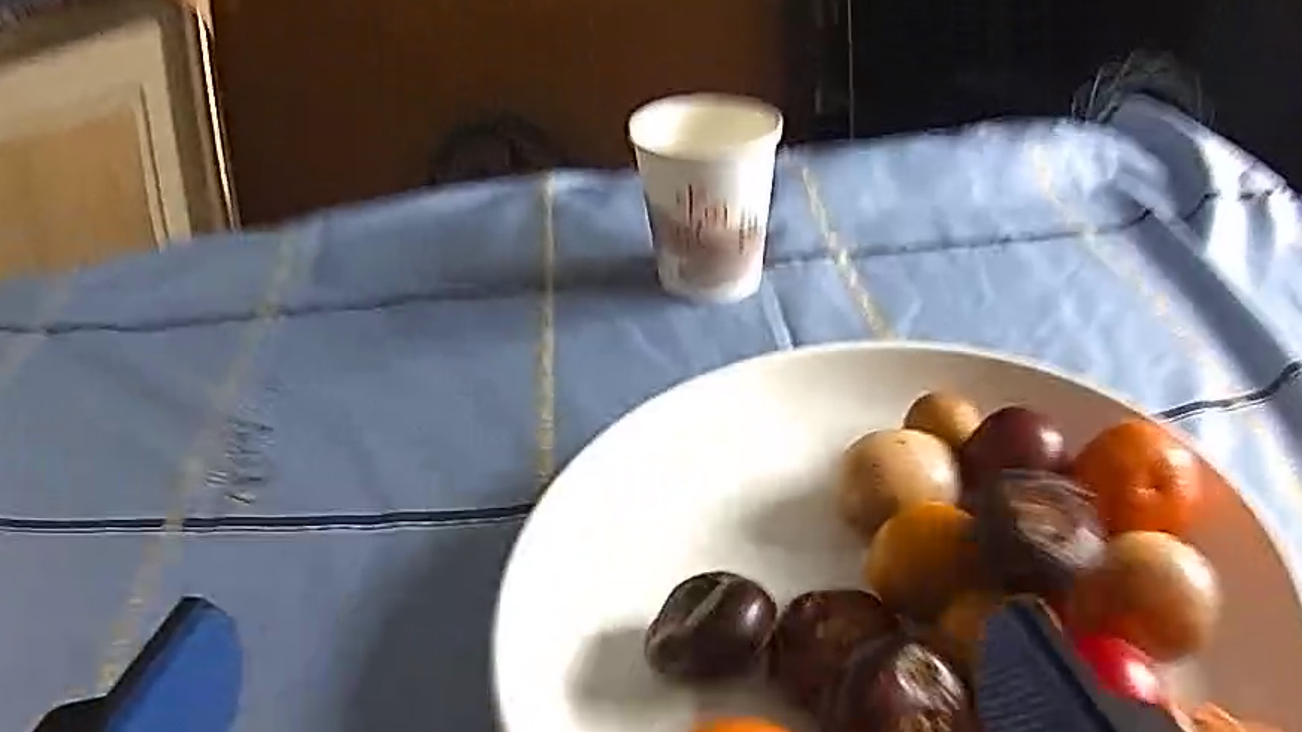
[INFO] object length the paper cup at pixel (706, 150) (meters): 0.105
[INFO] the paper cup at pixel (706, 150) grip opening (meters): 0.059
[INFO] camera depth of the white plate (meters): 0.327
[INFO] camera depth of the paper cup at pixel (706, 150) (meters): 0.406
